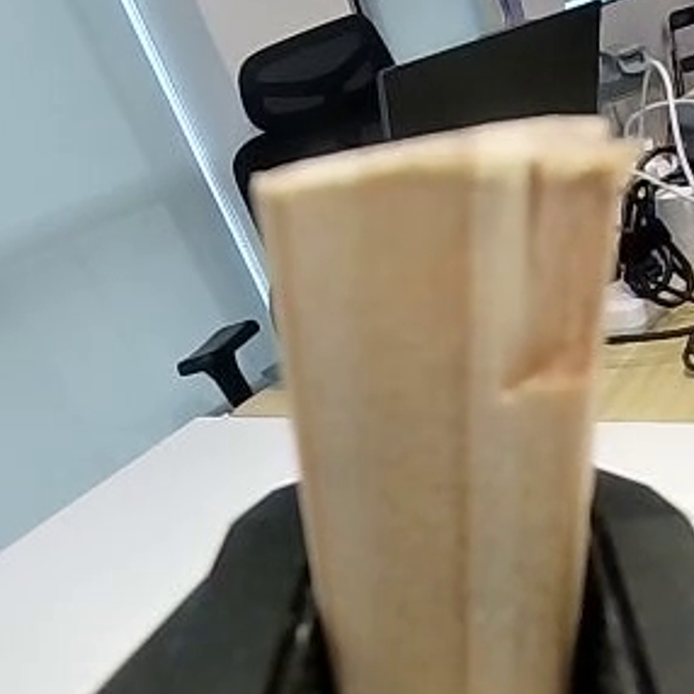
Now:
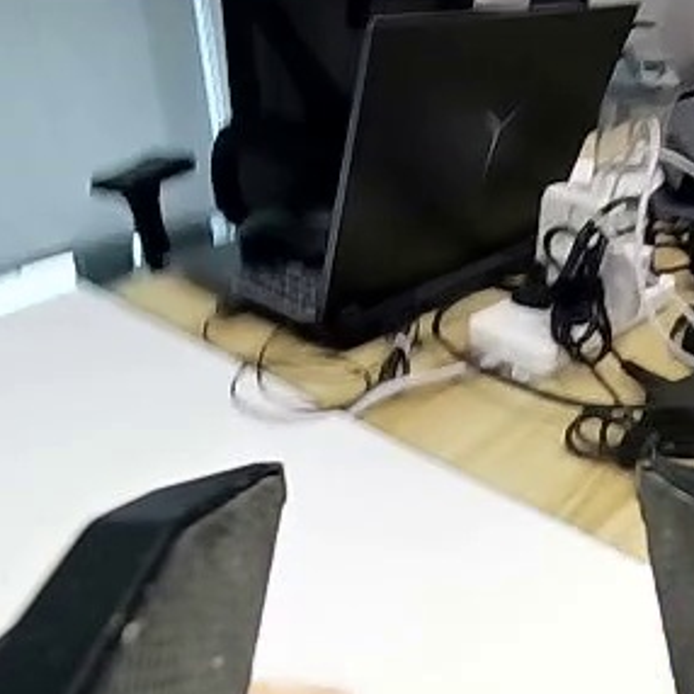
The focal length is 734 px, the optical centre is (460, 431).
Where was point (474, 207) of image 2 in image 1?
hidden
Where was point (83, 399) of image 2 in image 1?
[233, 493]
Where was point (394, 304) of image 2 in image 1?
hidden
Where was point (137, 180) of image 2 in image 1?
[215, 352]
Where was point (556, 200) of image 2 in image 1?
hidden
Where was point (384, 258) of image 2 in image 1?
hidden
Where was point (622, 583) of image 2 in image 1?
out of view
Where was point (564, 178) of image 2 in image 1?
hidden
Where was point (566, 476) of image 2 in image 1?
out of view
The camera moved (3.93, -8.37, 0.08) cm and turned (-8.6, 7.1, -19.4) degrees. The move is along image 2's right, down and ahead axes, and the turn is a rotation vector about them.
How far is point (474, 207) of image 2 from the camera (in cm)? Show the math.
In image 1: hidden, so can't triangulate
Depth ~ 68.2 cm
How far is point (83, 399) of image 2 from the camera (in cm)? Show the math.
In image 1: (233, 493)
Lens distortion: small
Corrected for the turn = (233, 493) rotated by (8.6, -7.1, 19.4) degrees = (139, 286)
Shift in y = 286 - 399 = -113 px
Pixels from centre = 286 - 431 = -145 px
Depth = (focal length * move down - pixels from centre * move ahead) / shift = (734 * (-8.37) - (-145) * 0.08) / (-113) = (-6143.58 - (-11.6)) / (-113) = -6131.98 / (-113) = 54.3 cm
